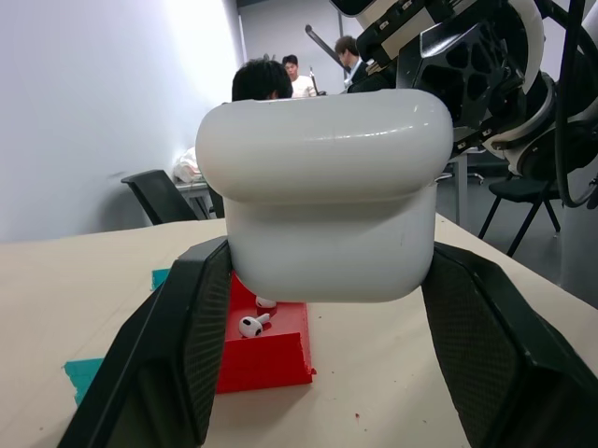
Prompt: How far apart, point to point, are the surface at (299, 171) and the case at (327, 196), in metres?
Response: Approx. 0.008 metres

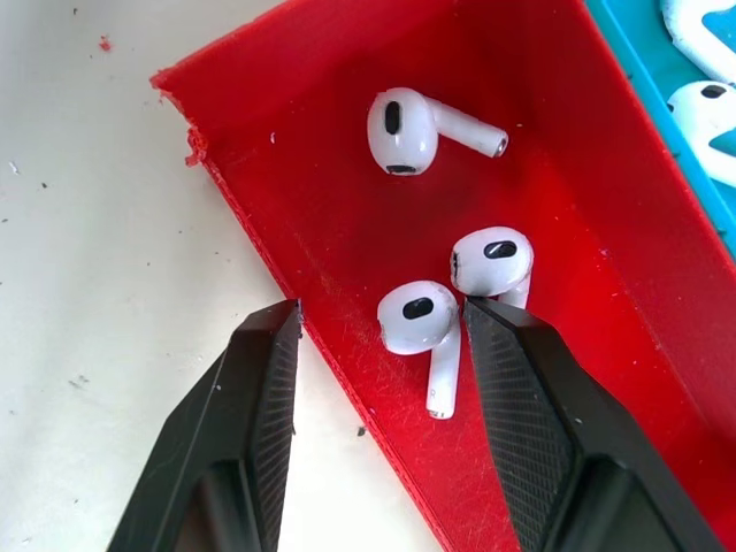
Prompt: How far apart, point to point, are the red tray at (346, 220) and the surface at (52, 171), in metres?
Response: Approx. 0.087 metres

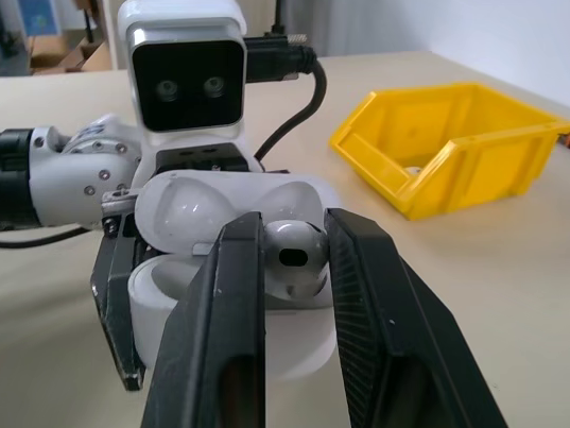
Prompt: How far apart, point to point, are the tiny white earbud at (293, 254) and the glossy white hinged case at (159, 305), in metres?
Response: Approx. 0.034 metres

